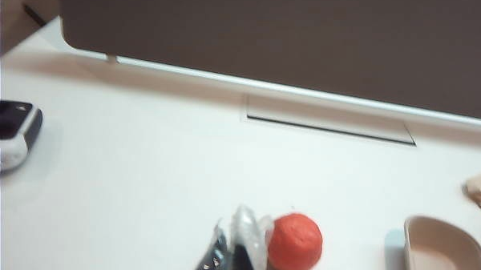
Determine the left-right offset of the orange at (294, 244) from the fingertips.
[a] 4.4 centimeters right [b] 4.4 centimeters left
Answer: a
How far in the gripper's pointing direction does the orange at (294, 244) lie beyond the fingertips?
[a] 13.0 centimeters [b] 23.3 centimeters
Answer: b
